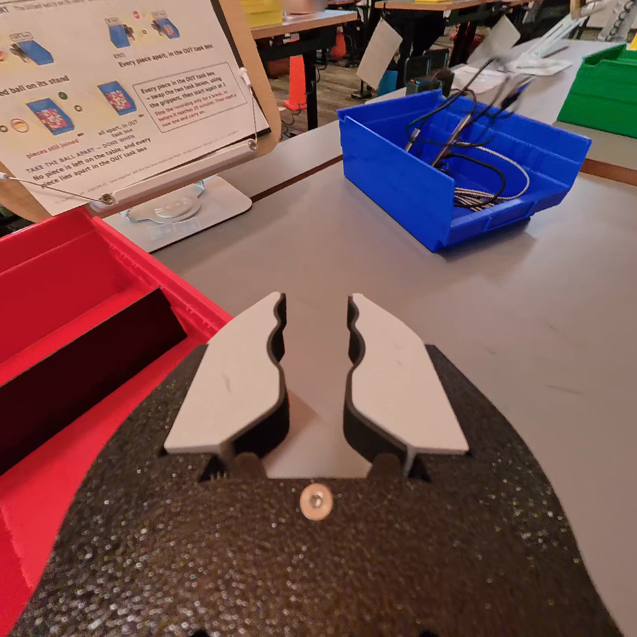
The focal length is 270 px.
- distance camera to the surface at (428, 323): 30cm
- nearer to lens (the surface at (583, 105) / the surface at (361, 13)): The surface at (583, 105)
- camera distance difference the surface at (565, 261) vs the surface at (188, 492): 29cm
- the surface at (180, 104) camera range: 32cm
